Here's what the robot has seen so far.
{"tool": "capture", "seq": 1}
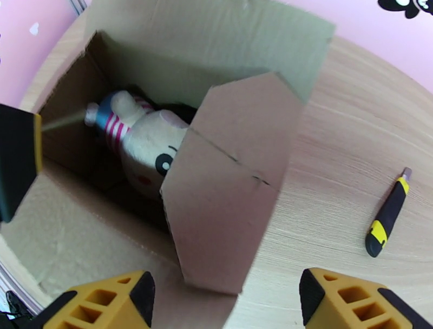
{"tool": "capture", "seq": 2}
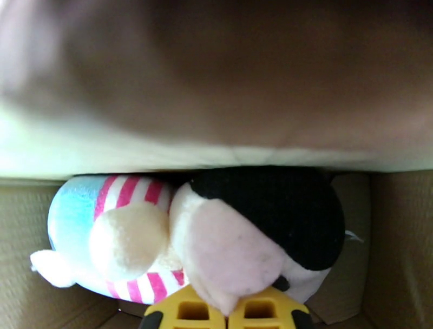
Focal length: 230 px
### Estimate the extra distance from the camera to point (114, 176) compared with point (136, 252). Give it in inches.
0.9 inches

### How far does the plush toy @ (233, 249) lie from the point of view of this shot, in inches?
2.6 inches

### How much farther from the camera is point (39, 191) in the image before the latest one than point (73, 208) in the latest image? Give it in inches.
1.2 inches

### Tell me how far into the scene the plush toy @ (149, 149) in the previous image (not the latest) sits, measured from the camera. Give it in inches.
7.7 inches

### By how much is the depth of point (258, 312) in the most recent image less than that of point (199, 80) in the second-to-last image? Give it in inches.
4.7 inches

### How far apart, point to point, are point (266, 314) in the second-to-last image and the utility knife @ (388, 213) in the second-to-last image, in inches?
9.3 inches

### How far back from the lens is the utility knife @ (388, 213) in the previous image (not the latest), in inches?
10.7 inches

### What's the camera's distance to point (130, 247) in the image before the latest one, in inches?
4.6 inches

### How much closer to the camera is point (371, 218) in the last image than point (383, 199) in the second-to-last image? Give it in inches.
6.0 inches

